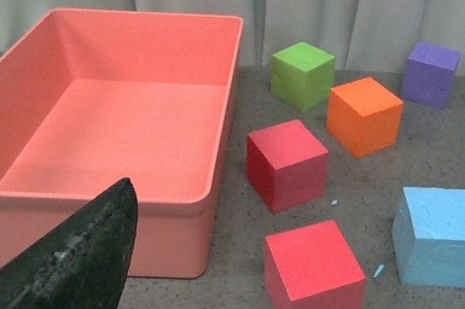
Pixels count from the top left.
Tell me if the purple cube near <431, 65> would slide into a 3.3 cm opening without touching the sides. no
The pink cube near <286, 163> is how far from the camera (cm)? 45.5 cm
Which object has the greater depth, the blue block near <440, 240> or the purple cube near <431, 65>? the purple cube
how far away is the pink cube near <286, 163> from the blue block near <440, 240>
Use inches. 6.0 in
